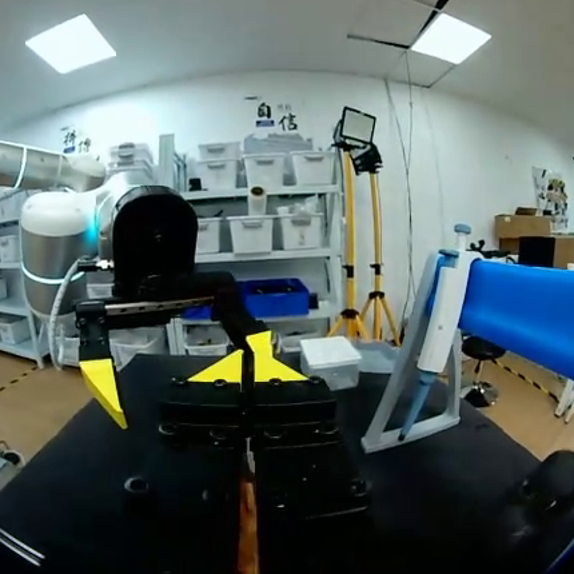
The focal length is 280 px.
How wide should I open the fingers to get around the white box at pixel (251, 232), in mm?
248
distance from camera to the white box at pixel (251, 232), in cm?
173.6
